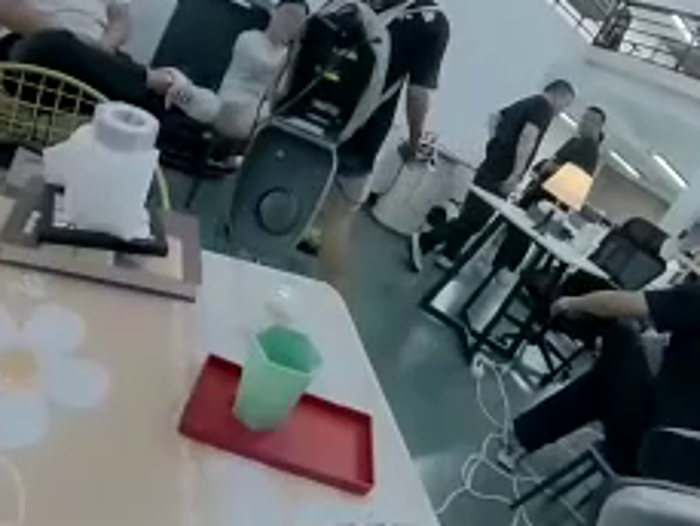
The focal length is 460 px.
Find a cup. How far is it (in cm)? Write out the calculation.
Position in the image: (273, 383)
Endpoints: (244, 421), (297, 328)
Size in pixels = √((297 − 244)² + (421 − 328)²) = 107 px
True size ≈ 10.2 cm
Distance from the camera = focal length × true size ÷ size in pixels = 460 × 10.2 ÷ 107 = 43.9 cm
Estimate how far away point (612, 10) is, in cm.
453.4
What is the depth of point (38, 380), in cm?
35.5
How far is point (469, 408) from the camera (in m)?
1.950
